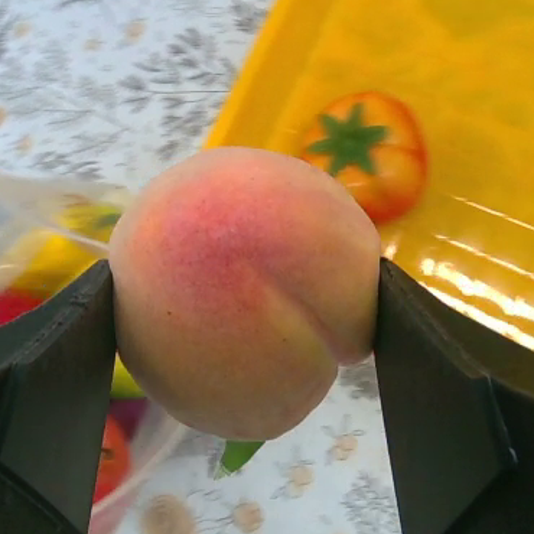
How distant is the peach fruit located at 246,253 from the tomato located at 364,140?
Around 20.8 centimetres, point to point.
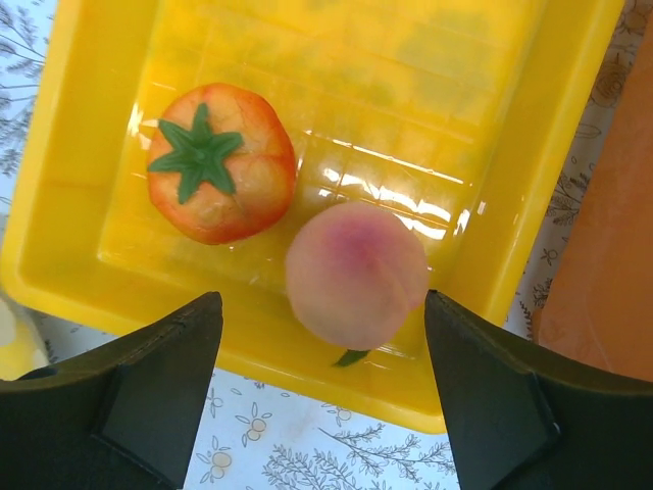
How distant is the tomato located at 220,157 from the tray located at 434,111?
Around 13.4 centimetres, point to point.
